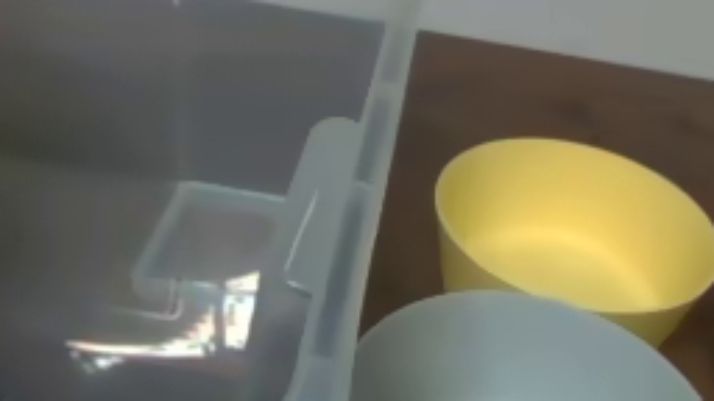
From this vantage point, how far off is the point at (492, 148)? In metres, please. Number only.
0.400
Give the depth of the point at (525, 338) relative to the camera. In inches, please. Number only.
12.3
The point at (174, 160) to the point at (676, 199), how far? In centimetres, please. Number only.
21.6
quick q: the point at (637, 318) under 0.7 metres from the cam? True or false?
true
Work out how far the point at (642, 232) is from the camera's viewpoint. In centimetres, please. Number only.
39.4
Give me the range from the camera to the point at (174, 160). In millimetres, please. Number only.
397
